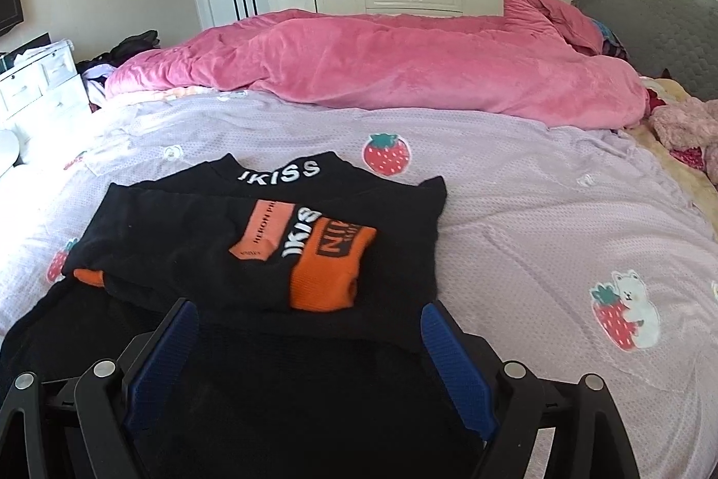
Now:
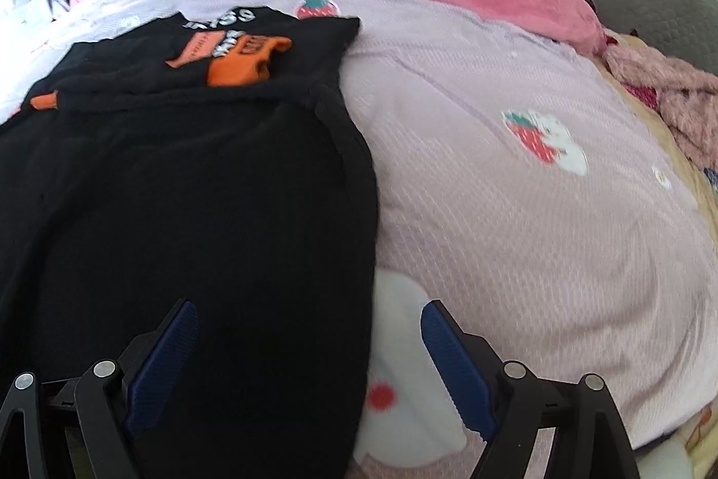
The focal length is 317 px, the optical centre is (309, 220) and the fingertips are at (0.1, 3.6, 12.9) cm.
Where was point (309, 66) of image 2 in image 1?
[401, 265]
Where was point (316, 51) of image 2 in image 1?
[405, 239]
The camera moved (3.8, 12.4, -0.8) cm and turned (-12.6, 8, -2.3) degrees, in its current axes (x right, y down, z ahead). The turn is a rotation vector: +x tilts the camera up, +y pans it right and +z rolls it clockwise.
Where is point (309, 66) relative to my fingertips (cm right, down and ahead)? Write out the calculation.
Match in image 1: (401, 265)
Lens distortion: too large to triangulate
Depth by eye ≈ 25.1 cm
Right of the camera ≈ 0.0 cm
Down from the camera ≈ -13.4 cm
Offset = (right, down, depth) − fingertips = (0.0, -13.4, 25.1) − (0.1, 3.6, 12.9) = (-0.1, -17.0, 12.2) cm
Between the fingers? no
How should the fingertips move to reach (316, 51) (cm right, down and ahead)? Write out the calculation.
Match in image 1: (405, 239)
Lens distortion: too large to triangulate
Depth by eye ≈ 26.0 cm
Right of the camera ≈ 0.6 cm
Down from the camera ≈ -15.4 cm
Offset = (right, down, depth) − fingertips = (0.6, -15.4, 26.0) − (0.1, 3.6, 12.9) = (0.5, -19.0, 13.1) cm
Between the fingers? no
